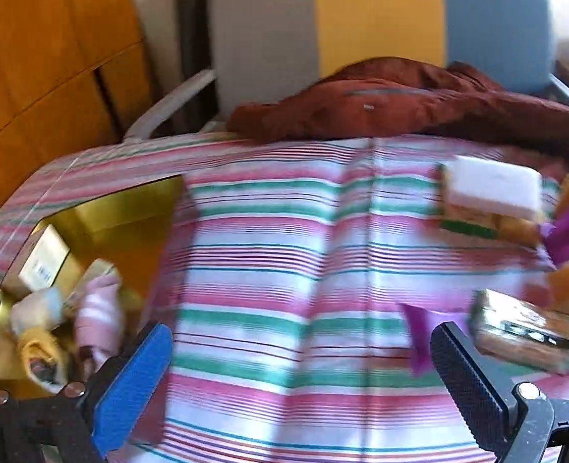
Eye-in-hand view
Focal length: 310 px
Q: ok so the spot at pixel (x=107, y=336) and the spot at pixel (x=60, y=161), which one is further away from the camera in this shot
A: the spot at pixel (x=60, y=161)
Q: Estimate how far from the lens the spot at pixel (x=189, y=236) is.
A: approx. 12.4 inches
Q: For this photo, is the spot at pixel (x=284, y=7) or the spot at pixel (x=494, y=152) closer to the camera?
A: the spot at pixel (x=494, y=152)
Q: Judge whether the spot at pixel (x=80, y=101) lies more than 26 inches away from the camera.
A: yes
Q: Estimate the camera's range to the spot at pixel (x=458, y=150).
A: approx. 14.8 inches
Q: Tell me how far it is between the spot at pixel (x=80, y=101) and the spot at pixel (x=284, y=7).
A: approx. 32.4 inches
